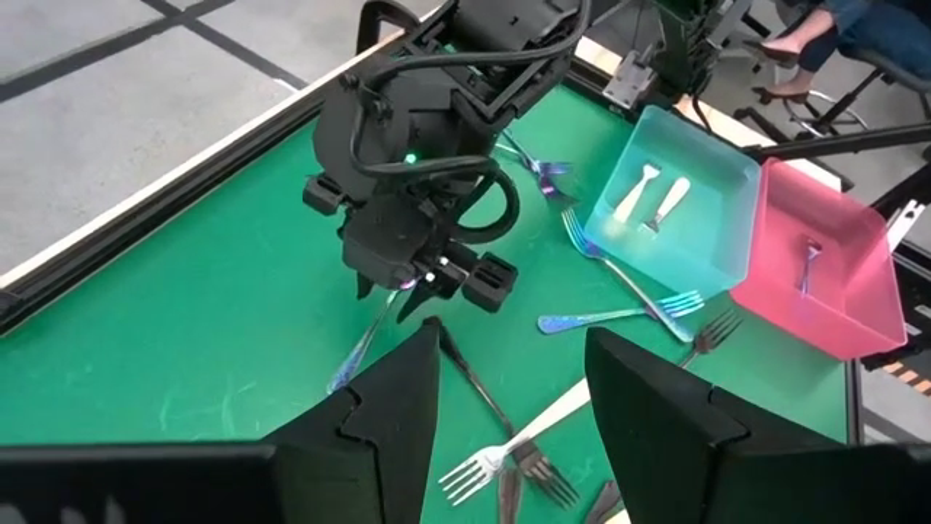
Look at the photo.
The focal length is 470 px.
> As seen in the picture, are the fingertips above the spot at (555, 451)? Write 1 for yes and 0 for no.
1
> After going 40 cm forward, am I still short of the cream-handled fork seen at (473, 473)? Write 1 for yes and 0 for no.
0
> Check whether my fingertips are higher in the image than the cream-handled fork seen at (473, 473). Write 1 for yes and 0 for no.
1
